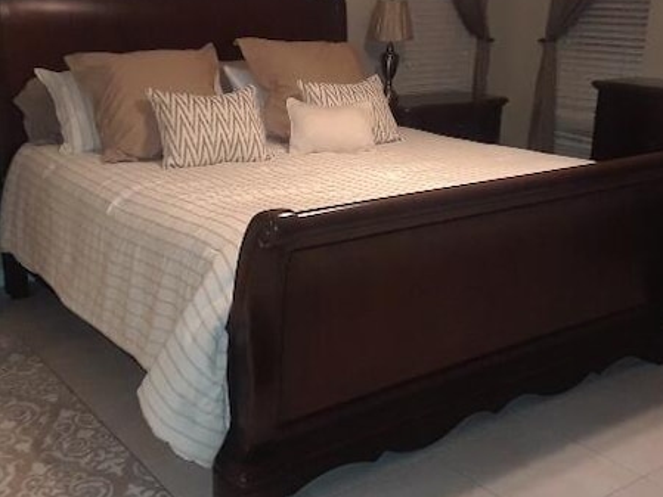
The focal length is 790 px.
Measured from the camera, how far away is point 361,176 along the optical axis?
2861 millimetres

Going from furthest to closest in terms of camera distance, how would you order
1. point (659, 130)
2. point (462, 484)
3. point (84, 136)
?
point (659, 130) → point (84, 136) → point (462, 484)

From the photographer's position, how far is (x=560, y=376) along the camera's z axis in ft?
8.83

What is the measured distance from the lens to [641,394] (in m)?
2.86

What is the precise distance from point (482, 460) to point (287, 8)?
2644 mm

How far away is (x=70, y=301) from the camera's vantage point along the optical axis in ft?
8.91

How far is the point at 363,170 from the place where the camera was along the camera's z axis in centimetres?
298

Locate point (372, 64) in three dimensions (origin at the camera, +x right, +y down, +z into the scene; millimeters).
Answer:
(249, -1115, 4748)

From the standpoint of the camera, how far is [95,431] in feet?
8.23

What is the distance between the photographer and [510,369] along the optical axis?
8.28ft

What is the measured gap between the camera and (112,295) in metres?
2.42

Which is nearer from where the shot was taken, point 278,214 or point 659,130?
point 278,214

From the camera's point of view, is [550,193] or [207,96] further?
[207,96]

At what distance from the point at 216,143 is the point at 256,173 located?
255mm

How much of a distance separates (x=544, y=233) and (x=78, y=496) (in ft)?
5.15

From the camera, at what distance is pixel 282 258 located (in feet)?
6.03

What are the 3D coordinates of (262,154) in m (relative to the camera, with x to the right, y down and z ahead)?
(-0.28, -0.38, 3.15)

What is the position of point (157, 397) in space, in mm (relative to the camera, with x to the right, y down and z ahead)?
(-437, 374, 1963)

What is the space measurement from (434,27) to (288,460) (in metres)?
3.66

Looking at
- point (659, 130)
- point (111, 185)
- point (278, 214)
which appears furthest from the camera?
point (659, 130)

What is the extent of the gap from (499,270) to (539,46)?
10.7 ft

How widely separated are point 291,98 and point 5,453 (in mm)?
1886

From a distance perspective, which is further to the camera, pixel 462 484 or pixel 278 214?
pixel 462 484
